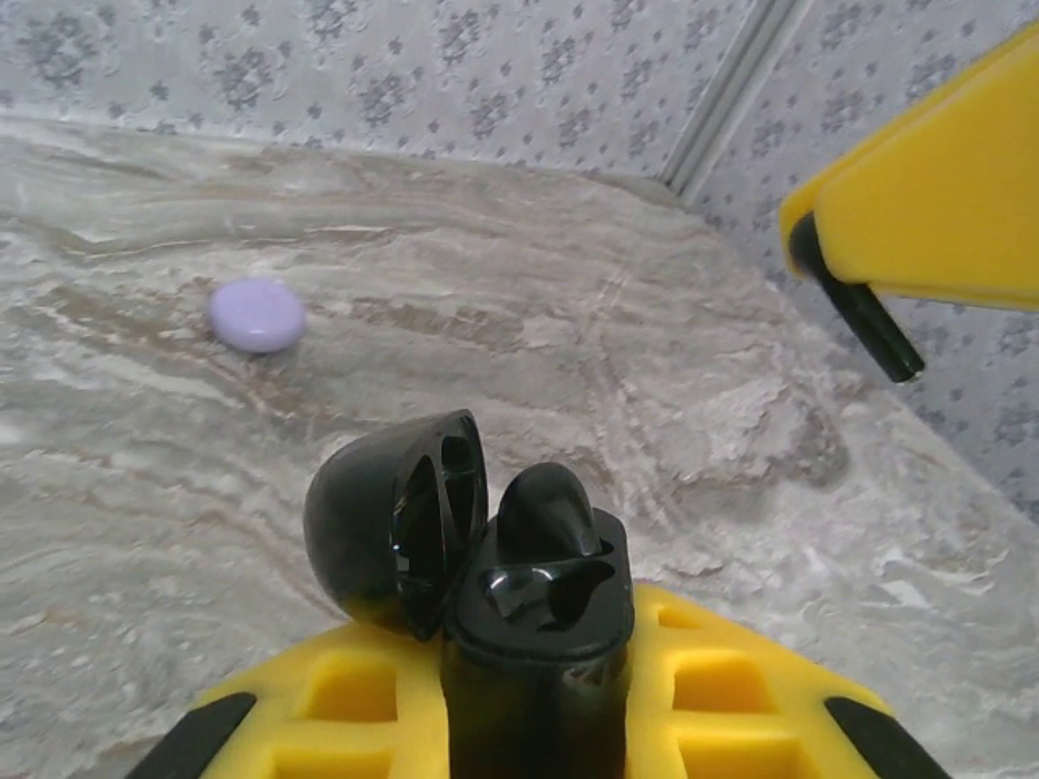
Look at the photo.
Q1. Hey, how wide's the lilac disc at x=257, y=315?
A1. About 4.7 cm, judging by the image.

